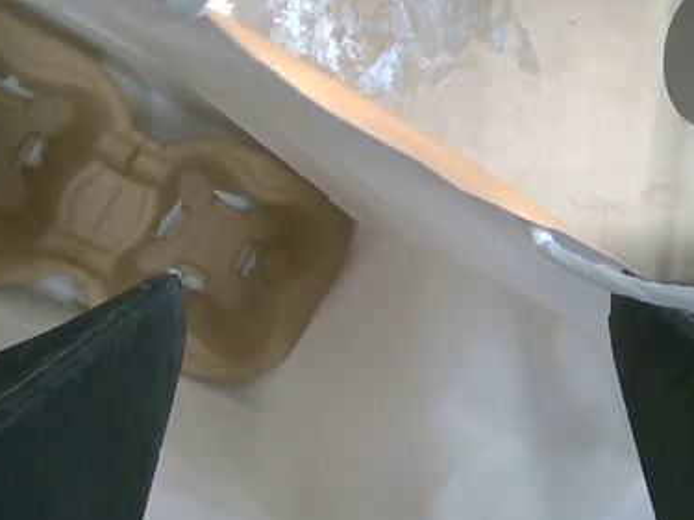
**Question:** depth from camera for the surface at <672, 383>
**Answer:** Approximately 11.2 centimeters.

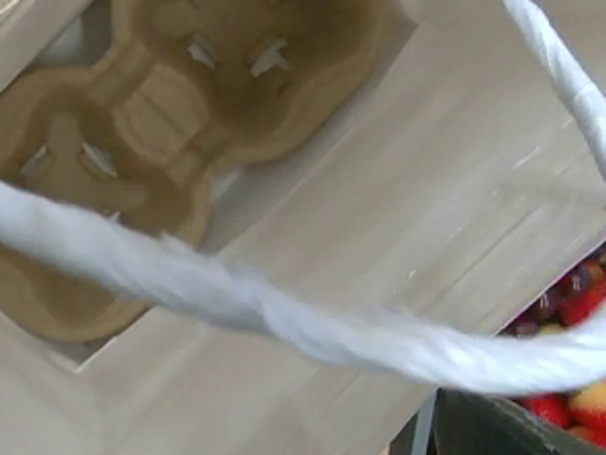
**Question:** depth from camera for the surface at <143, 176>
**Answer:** Approximately 35.7 centimeters.

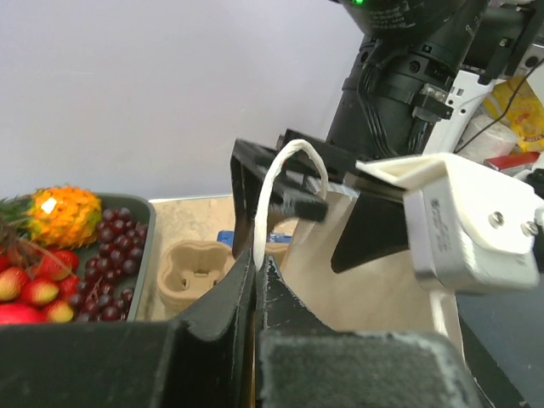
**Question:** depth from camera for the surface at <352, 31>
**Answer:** Approximately 61.9 centimeters.

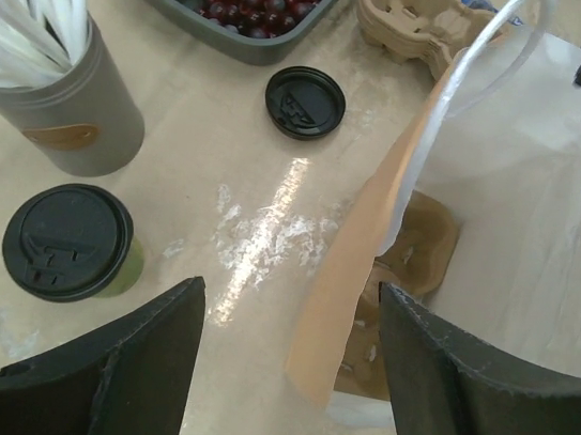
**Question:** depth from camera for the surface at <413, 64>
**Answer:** Approximately 52.7 centimeters.

